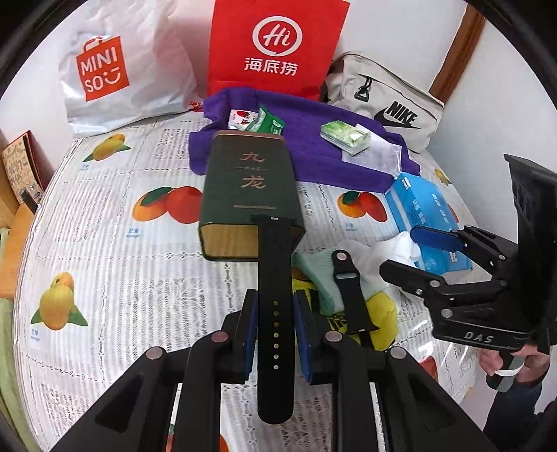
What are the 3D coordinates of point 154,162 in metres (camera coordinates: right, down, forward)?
(-0.158, -0.104, 0.235)

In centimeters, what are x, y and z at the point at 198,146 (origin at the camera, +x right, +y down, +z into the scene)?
(-8.4, -10.4, 20.8)

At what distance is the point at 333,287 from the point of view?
7.22 inches

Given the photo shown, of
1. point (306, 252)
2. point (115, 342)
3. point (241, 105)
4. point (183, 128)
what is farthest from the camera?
point (241, 105)

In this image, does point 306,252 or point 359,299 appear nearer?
point 359,299

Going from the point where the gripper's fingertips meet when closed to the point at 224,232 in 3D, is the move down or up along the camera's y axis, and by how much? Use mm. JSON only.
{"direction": "up", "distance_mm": 42}

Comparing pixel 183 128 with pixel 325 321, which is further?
pixel 183 128

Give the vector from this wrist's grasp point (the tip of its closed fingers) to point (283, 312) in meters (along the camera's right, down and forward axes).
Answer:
(0.005, 0.004, -0.017)

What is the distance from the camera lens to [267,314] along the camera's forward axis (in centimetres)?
11.2

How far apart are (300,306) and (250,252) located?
9.2 centimetres

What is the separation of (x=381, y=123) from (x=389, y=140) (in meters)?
0.077

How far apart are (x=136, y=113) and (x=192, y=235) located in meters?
0.247

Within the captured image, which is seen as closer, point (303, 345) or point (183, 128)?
point (303, 345)

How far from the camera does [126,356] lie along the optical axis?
4.98 inches

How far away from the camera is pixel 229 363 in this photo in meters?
0.069

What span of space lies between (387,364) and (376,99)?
492 millimetres

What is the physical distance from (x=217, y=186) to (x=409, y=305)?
240 mm

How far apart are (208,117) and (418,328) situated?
37.5 cm

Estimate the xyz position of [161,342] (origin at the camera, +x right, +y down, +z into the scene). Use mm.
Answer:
(-93, 82, 142)

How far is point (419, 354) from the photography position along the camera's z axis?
177 millimetres

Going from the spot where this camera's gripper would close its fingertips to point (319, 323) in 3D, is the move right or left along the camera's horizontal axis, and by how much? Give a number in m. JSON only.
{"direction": "right", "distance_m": 0.020}

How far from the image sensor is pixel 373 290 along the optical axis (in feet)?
0.599

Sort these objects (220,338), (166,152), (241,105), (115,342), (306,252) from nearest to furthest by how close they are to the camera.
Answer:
1. (220,338)
2. (115,342)
3. (306,252)
4. (166,152)
5. (241,105)

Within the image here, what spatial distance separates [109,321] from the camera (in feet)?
0.449

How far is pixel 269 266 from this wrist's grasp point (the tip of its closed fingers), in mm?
20

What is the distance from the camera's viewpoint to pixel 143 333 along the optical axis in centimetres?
14.2

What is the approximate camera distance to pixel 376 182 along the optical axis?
27.9 centimetres
